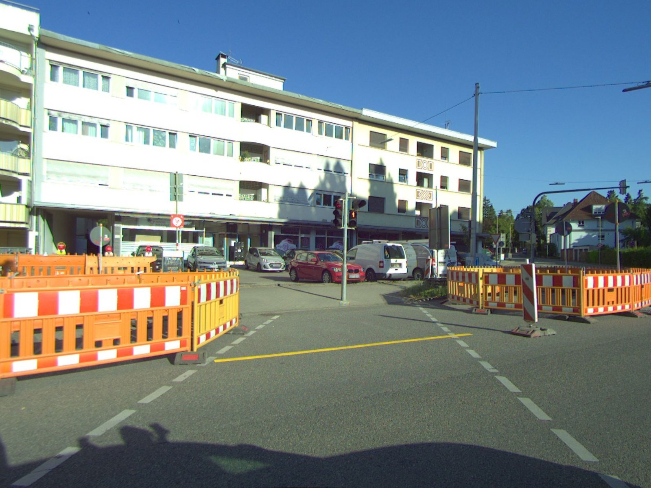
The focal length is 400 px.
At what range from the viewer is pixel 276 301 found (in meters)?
11.3

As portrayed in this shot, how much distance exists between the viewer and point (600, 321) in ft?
29.0

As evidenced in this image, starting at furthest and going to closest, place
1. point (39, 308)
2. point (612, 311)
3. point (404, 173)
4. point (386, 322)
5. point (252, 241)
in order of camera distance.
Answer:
point (404, 173)
point (252, 241)
point (612, 311)
point (386, 322)
point (39, 308)

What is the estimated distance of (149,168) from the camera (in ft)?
83.4

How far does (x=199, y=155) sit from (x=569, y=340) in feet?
82.3

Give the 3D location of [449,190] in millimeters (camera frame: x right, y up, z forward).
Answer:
(12487, 5165, 41303)

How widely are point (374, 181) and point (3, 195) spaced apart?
2685 cm

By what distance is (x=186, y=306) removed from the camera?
17.3ft

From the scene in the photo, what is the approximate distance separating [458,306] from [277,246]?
20.5 m

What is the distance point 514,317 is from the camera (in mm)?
9594

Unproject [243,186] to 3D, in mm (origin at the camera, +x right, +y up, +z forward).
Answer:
(-6291, 4230, 30381)

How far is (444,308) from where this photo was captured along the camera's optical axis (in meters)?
10.8

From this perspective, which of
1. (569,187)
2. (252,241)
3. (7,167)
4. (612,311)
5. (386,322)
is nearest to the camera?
(386,322)

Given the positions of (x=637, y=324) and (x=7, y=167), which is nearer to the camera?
(x=637, y=324)

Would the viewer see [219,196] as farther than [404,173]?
No

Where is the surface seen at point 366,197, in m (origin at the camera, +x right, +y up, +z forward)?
(3.61, 3.90, 35.56)

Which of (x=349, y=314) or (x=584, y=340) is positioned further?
(x=349, y=314)

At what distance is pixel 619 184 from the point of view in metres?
27.4

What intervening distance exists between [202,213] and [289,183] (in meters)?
7.72

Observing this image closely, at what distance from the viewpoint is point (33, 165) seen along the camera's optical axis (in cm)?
2180

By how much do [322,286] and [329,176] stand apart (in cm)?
1980

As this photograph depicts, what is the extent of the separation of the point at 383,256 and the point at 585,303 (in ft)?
29.4

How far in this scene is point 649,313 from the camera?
1010 cm
